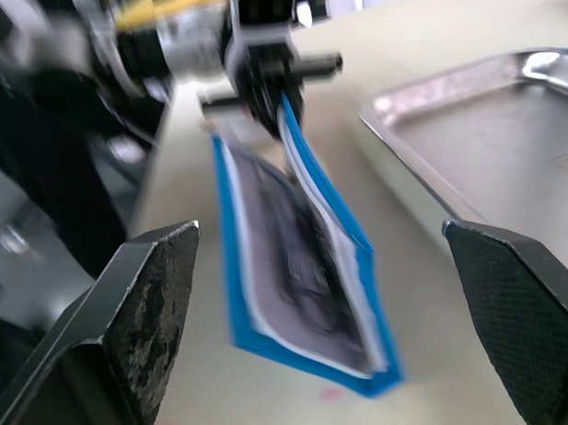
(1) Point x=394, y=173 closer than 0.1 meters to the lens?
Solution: No
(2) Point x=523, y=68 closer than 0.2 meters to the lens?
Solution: No
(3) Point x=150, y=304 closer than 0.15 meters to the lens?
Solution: Yes
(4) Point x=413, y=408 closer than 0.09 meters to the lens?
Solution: No
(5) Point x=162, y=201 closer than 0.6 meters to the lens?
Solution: Yes
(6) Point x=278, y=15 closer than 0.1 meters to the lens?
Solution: No
